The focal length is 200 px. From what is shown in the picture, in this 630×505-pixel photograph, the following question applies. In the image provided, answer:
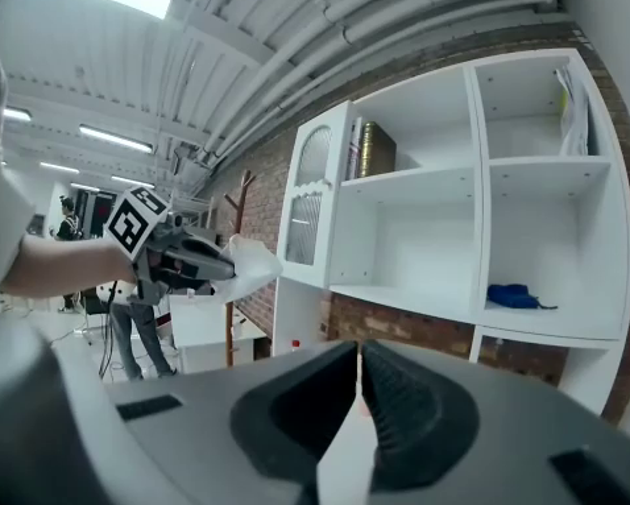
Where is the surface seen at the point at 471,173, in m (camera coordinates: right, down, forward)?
(0.337, -0.176, 0.333)

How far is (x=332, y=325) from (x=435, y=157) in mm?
889

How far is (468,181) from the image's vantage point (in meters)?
0.37

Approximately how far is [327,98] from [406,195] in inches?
47.99

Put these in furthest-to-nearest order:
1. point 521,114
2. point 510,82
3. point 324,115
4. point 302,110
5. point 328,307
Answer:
point 302,110, point 328,307, point 324,115, point 521,114, point 510,82

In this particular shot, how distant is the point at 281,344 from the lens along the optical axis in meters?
0.83

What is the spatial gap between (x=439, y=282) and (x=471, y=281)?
101 mm

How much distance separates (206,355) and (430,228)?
1.43 metres

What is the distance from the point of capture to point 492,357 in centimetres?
43.9

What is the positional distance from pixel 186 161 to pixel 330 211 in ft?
13.72

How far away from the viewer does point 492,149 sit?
1.402ft

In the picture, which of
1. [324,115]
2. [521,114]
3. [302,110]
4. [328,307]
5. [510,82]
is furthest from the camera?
[302,110]

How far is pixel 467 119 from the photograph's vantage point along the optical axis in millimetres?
469

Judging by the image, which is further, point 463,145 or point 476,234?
point 463,145

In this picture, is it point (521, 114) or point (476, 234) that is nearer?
point (476, 234)

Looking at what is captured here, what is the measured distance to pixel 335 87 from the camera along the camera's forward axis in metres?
1.22

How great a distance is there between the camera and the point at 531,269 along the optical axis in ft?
1.12

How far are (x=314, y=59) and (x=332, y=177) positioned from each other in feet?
3.49

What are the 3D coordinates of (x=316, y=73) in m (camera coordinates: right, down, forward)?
(-0.049, -1.322, 1.178)

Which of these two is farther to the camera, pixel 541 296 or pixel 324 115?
pixel 324 115

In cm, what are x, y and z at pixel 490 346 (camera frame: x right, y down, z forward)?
(54.2, 31.5, 44.9)

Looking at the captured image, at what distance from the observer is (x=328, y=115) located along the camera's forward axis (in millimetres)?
660

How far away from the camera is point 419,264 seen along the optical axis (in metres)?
0.61
